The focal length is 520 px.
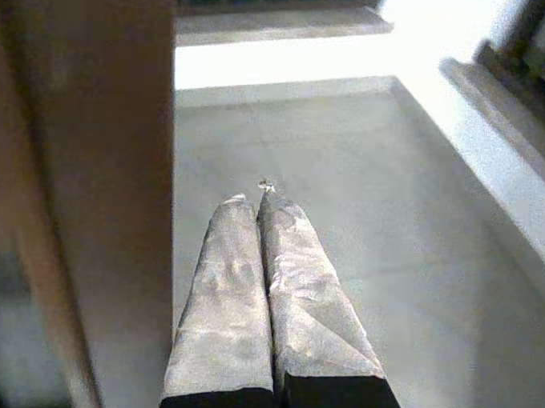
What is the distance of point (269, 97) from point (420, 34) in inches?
21.33

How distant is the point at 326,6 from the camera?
1.90 metres

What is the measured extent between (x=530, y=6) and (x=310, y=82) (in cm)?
66.9

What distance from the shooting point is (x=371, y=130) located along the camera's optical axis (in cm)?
183.5

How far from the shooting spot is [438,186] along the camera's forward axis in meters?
1.70

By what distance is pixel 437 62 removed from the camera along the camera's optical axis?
1.87 m

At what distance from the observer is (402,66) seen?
1931 mm

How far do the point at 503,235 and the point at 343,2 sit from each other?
97.2cm

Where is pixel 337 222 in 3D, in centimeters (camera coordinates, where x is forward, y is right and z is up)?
(154.1, 18.1, -5.5)

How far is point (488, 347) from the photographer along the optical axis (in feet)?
4.40

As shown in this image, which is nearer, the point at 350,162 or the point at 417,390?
the point at 417,390

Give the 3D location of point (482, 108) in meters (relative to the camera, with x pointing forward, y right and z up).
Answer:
(1.664, 0.619, 0.284)

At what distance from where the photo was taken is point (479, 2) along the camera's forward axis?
1696 millimetres

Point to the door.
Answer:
(95,103)

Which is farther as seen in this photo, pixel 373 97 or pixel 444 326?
pixel 373 97

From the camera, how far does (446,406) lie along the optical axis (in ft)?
3.99

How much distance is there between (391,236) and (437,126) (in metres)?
0.56

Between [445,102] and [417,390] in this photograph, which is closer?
[417,390]
